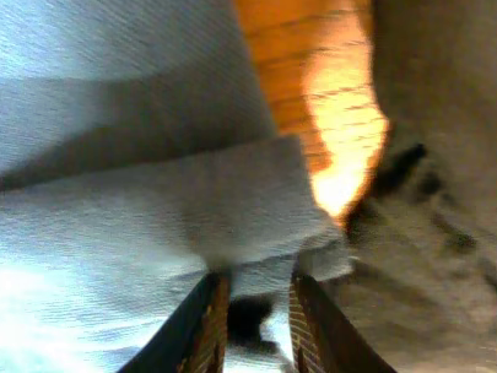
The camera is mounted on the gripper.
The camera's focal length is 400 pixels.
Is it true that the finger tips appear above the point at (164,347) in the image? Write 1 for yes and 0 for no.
1
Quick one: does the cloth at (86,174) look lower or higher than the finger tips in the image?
higher
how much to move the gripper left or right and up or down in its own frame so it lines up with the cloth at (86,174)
0.038 m to the left and 0.029 m up
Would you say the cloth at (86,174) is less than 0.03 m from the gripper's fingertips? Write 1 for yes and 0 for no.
0
